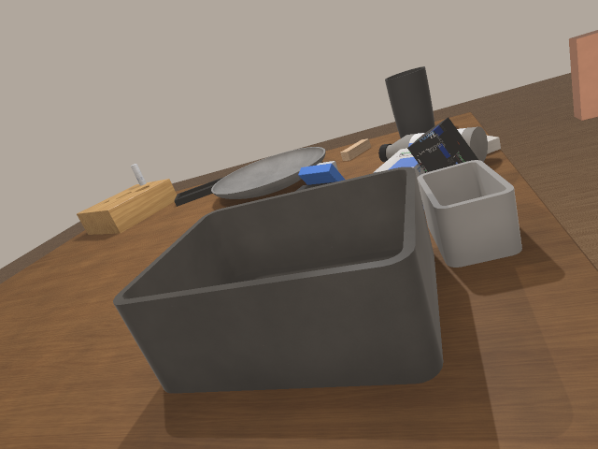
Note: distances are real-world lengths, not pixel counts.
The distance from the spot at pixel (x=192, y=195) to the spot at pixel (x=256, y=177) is 15.9 cm.
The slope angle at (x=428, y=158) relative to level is 90 degrees.
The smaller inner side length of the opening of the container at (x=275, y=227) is 16.3 cm.
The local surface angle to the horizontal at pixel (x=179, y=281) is 90 degrees.
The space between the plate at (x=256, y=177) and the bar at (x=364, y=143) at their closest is 3.0 cm.
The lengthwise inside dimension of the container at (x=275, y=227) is 21.7 cm.
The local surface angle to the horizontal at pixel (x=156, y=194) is 90 degrees.
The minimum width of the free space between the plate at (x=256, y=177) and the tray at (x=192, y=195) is 2.8 cm.
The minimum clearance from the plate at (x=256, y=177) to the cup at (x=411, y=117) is 15.4 cm.
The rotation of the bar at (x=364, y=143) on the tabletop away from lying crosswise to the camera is 45 degrees.
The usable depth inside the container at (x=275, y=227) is 8.2 cm.
